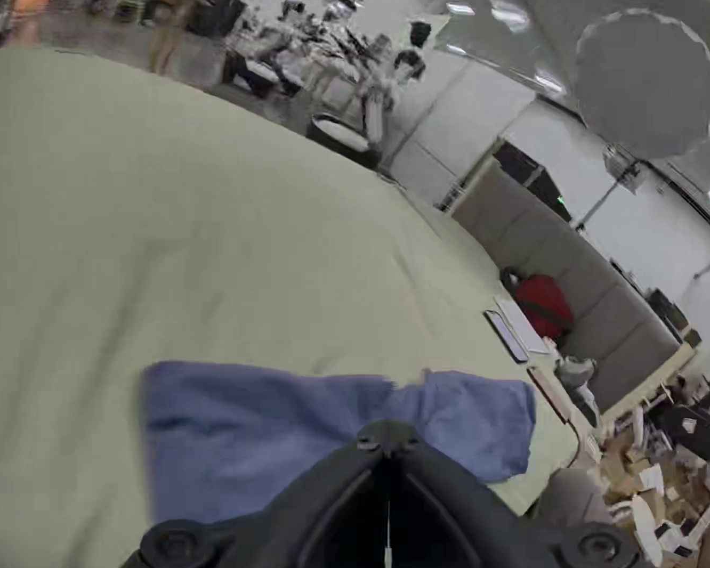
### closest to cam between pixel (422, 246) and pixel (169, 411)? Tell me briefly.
Pixel (169, 411) is closer.

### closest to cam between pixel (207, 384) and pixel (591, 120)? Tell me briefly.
Pixel (207, 384) is closer.

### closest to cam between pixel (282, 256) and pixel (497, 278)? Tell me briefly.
Pixel (282, 256) is closer.

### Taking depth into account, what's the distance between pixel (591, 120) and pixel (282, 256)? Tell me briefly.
That's roughly 1687 mm.

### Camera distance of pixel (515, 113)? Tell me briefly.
Looks like 2347 mm.

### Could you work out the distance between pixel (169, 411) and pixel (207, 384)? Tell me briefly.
Roughly 35 mm.

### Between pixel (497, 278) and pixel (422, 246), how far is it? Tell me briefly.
That's roughly 422 mm.

